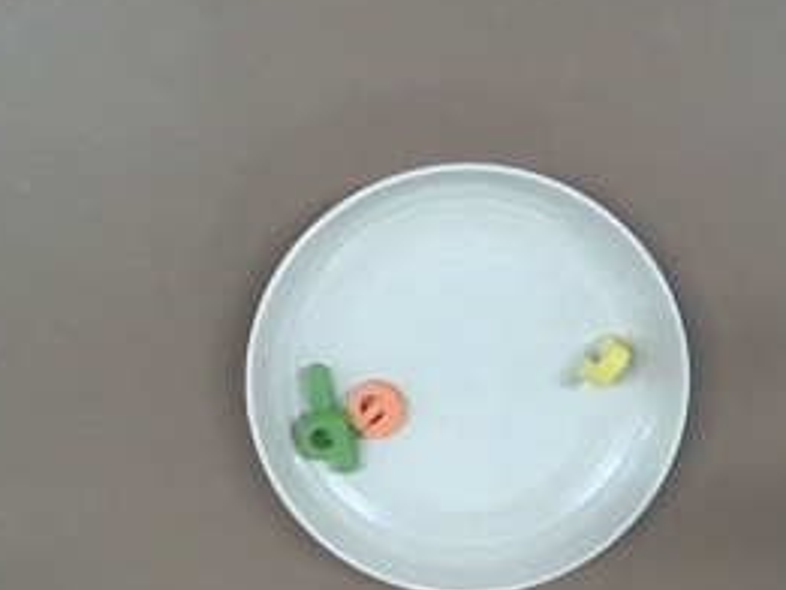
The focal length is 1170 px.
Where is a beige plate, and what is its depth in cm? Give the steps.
Pixel: (471, 516)
Endpoints: (245, 380), (691, 380)
Size in the image = 691 − 245 = 446 px
True size ≈ 19.9 cm
Depth = focal length × true size ÷ size in the image = 1170 × 19.9 ÷ 446 = 52.2 cm
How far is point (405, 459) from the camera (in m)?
0.55
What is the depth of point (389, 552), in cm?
54.8
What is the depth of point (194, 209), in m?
0.53
